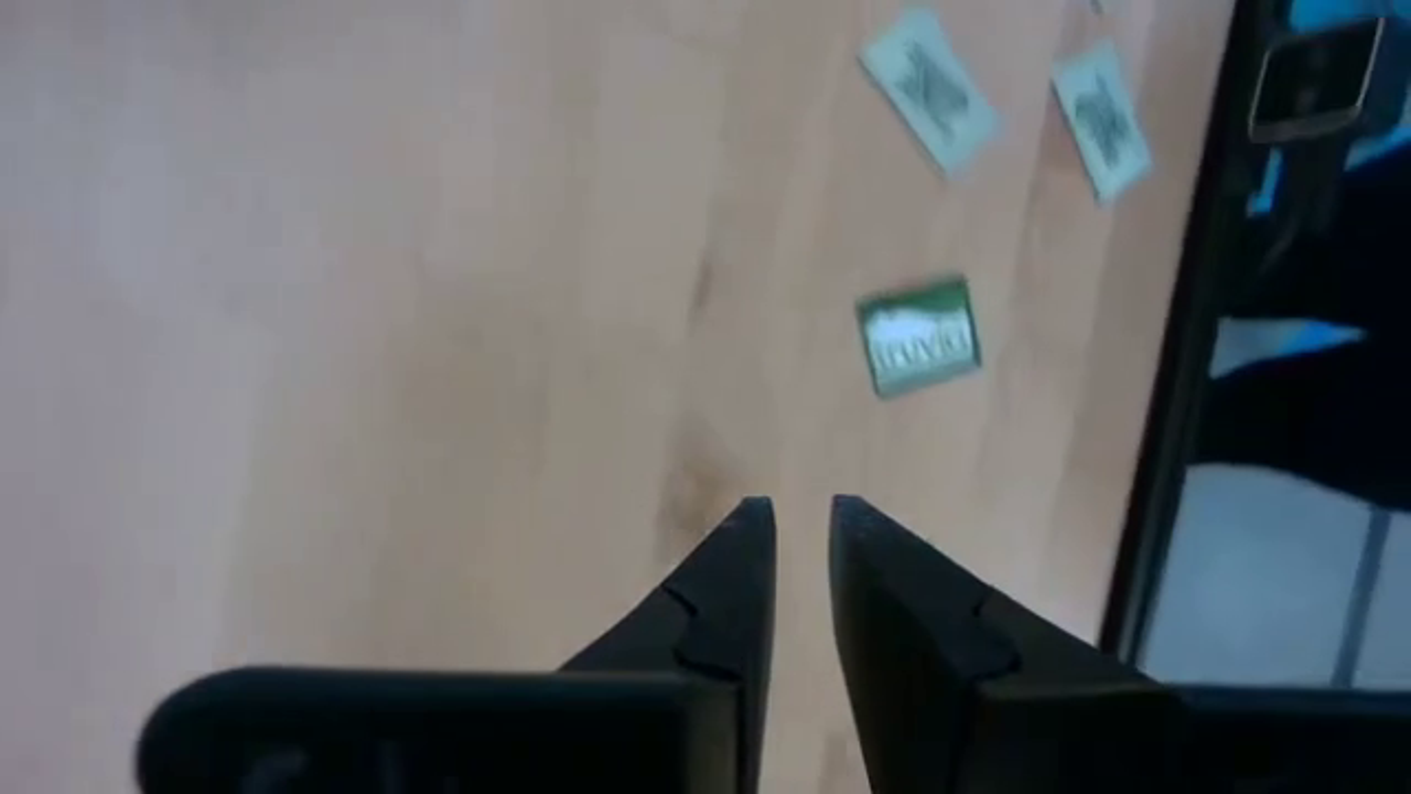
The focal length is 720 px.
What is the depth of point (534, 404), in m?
0.255
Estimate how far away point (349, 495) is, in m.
0.240
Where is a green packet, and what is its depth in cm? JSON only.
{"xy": [916, 342], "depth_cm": 29.7}
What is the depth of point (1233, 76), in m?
0.326
